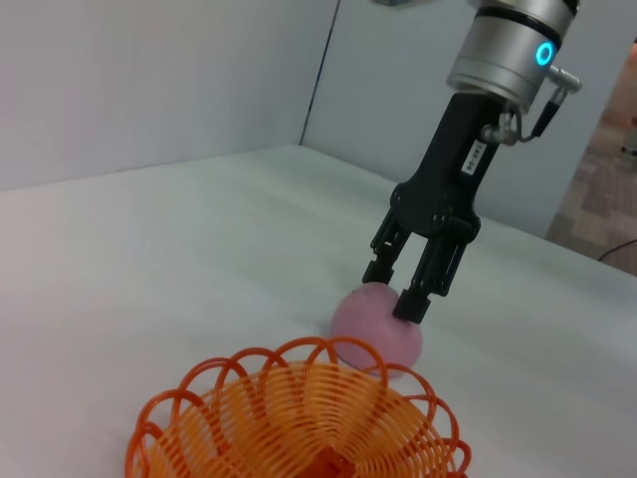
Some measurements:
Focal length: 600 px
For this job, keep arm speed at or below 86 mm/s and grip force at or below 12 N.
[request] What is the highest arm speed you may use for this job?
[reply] The highest arm speed allowed is 86 mm/s.
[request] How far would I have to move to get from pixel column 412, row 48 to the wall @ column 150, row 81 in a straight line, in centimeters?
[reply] The direct distance between pixel column 412, row 48 and the wall @ column 150, row 81 works out to 39.6 cm.
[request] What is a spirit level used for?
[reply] A spirit level is used to check whether a surface is exactly horizontal or vertical.
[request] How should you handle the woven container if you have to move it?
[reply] Grip its rim gently and keep it level, so the thin looped edge isn't bent or crushed.
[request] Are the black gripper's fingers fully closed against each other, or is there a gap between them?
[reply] There is a gap between the fingers, so they aren't fully closed against each other.
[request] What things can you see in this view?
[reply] I can see an orange woven basket, a rounded pink object, a robot arm with a black gripper, a white surface and pale walls behind it.
